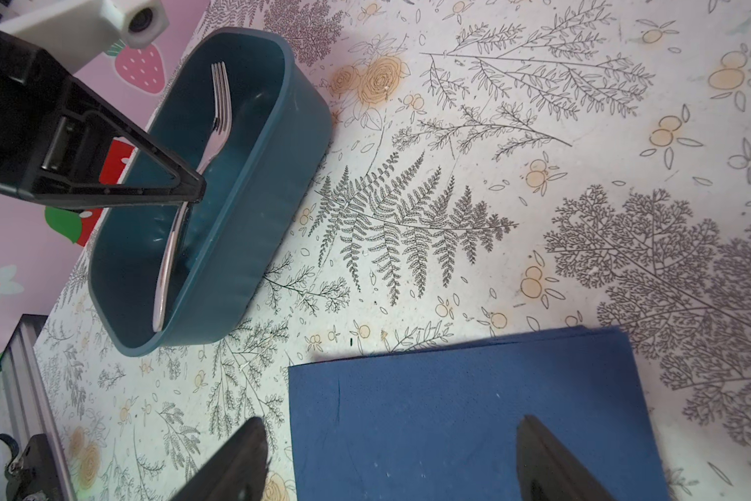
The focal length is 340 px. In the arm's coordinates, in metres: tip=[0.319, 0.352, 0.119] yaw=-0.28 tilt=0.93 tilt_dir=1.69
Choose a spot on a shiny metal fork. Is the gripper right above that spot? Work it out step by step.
Shiny metal fork: pixel (218, 72)
Where the gripper would land: (475, 411)
Error right in the picture ~ -0.204 m
Error up in the picture ~ 0.272 m
Picture right, in the arm's axes = (cos(yaw), sin(yaw)) = (cos(-0.28), sin(-0.28)) = (0.961, -0.276)
Picture up, in the arm's axes = (-sin(yaw), cos(yaw)) = (0.276, 0.961)
Move = error right * picture right + error up * picture up = -0.204 * (0.961, -0.276) + 0.272 * (0.276, 0.961) = (-0.121, 0.318) m
New position = tip + move = (0.319, 0.352) + (-0.121, 0.318) = (0.198, 0.670) m
Length of the move = sqrt((-0.121)**2 + 0.318**2) = 0.340 m
Lined up (within 0.02 m)? 0.340 >= 0.02, so no
